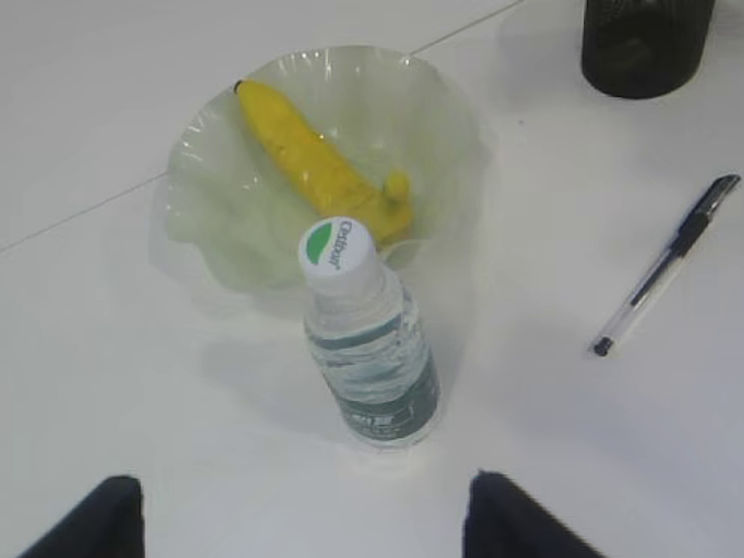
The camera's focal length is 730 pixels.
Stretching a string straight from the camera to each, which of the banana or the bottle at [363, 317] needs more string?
the banana
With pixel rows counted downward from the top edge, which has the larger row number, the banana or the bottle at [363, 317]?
the bottle
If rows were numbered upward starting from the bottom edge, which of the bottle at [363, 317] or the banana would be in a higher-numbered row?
the banana
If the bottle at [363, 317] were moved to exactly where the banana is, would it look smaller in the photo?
yes
